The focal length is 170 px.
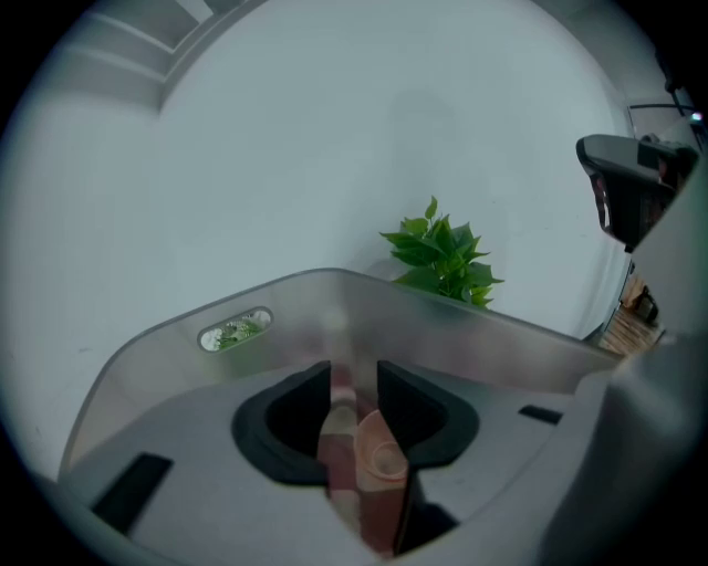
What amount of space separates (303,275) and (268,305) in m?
0.054

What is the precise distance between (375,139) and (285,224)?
0.958 feet

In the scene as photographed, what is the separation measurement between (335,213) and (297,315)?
0.266m

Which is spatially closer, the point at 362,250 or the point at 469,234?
the point at 469,234

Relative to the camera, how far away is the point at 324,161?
32.8 centimetres

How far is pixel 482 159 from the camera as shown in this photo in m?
0.315

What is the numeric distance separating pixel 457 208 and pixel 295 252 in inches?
16.76

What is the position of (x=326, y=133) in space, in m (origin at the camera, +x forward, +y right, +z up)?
(0.302, -0.070, 0.339)

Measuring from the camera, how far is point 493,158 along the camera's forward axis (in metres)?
0.311

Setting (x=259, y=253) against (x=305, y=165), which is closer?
(x=305, y=165)

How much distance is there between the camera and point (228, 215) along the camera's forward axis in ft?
1.193

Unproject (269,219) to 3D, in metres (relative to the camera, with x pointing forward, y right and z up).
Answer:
(0.374, -0.221, 0.157)

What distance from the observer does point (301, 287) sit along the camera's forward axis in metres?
0.198

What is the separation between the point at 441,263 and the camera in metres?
0.302

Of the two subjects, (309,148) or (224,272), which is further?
(224,272)

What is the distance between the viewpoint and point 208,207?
1.151 feet

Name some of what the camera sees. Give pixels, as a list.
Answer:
- cup (382, 456)

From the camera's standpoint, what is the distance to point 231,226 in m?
0.376
